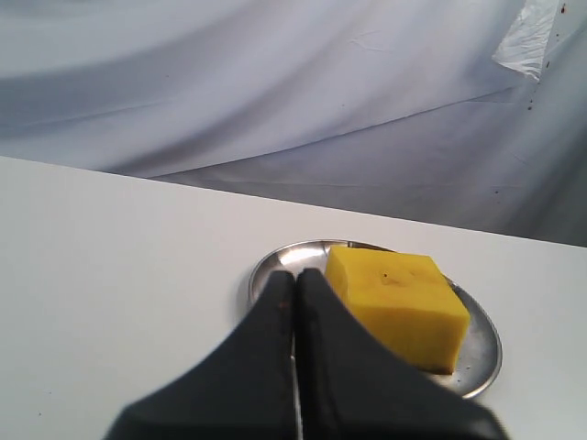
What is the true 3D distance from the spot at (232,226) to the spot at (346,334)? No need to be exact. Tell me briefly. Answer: They're about 55 centimeters apart.
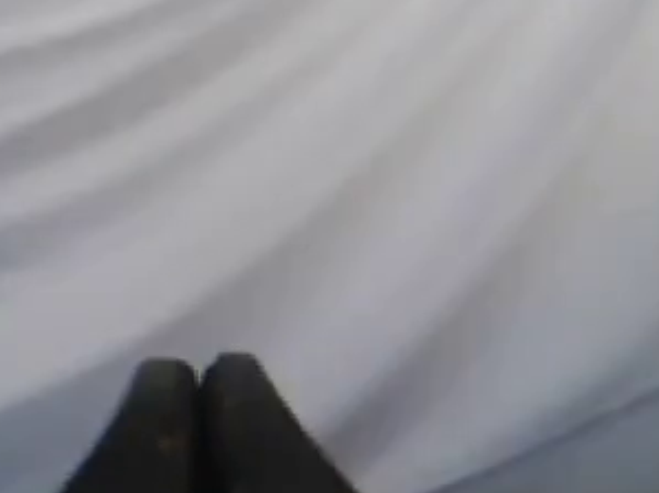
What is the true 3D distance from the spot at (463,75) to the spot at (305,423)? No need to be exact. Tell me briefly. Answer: They're about 44 centimeters apart.
